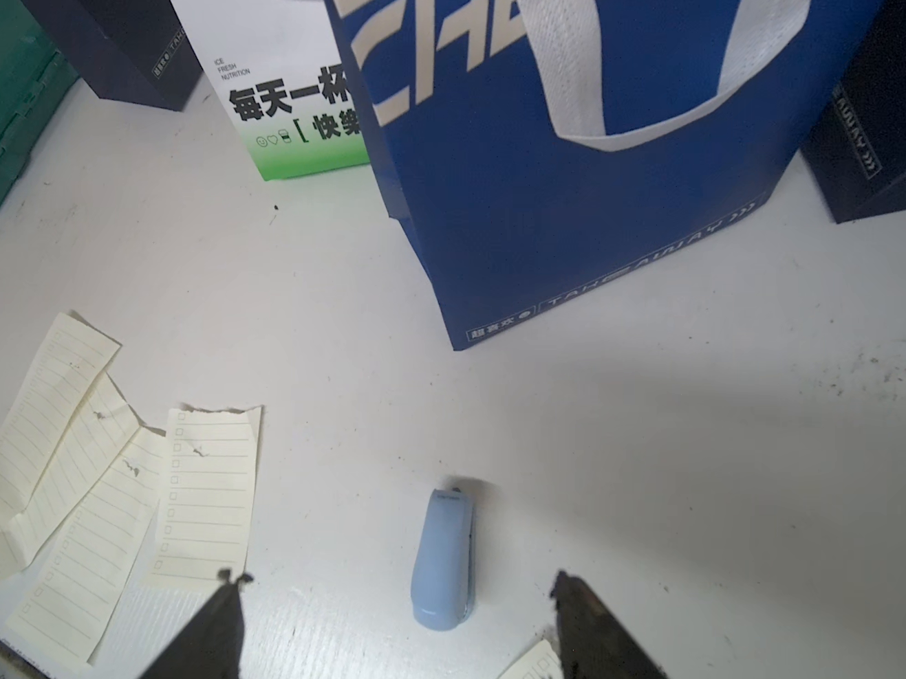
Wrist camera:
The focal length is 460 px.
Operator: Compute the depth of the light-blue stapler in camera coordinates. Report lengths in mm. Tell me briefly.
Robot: Around 227 mm.
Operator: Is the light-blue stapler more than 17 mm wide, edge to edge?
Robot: yes
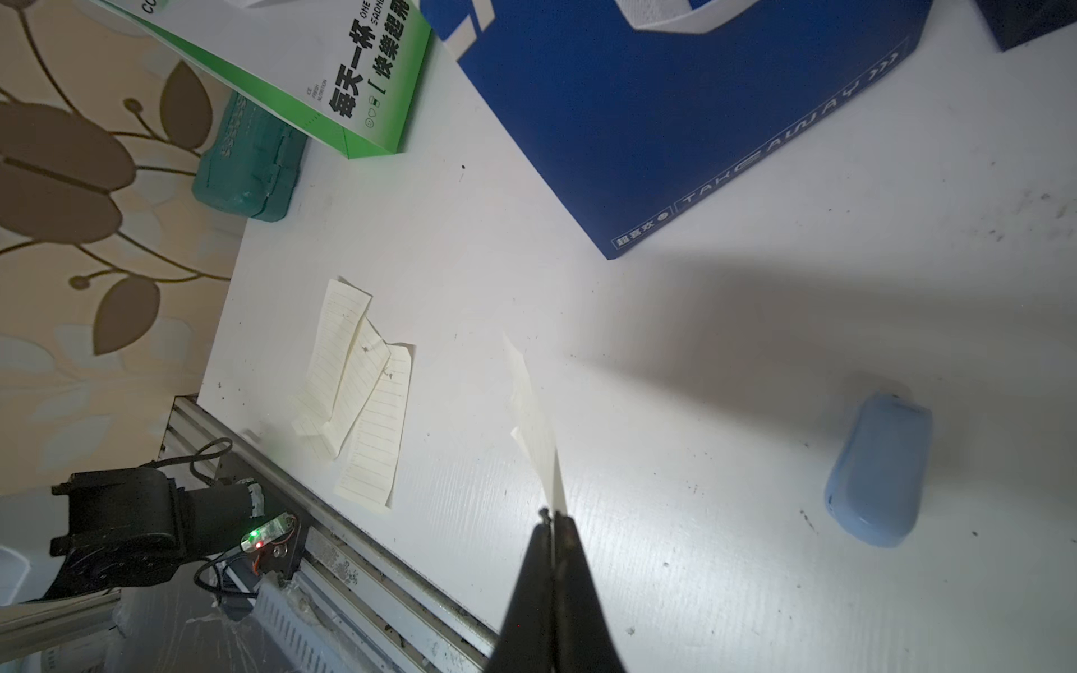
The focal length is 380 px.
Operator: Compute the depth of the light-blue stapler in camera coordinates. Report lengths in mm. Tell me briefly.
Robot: Around 166 mm.
